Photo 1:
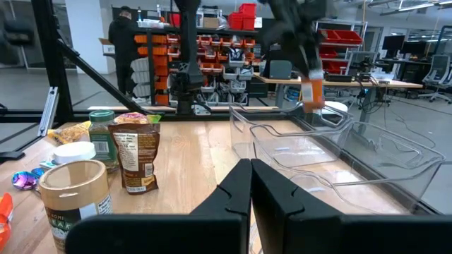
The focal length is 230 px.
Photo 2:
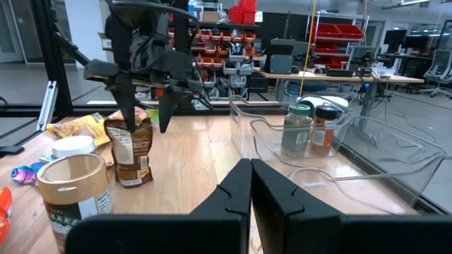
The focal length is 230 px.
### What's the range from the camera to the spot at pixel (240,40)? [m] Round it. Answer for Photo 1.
2.2 m

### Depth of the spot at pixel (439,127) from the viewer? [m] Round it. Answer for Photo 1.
3.2 m

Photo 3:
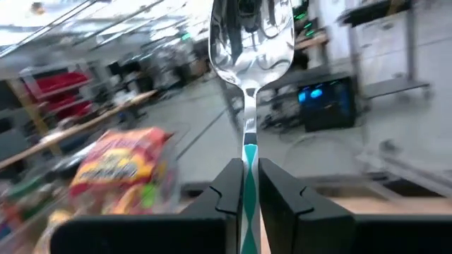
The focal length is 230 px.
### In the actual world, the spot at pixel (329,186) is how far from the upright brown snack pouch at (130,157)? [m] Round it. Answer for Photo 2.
0.3 m

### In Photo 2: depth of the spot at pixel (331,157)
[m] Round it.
0.5 m

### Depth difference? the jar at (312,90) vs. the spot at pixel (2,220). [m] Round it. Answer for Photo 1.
0.2 m

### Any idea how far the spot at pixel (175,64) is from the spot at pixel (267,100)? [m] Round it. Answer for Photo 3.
3.3 m

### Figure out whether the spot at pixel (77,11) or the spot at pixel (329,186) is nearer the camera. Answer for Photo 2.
the spot at pixel (329,186)

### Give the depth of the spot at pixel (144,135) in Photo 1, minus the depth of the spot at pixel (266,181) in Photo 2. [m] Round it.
0.3 m

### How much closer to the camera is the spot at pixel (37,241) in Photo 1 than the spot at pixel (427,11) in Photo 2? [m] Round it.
3.9 m

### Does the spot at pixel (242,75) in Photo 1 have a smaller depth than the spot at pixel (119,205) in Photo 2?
no

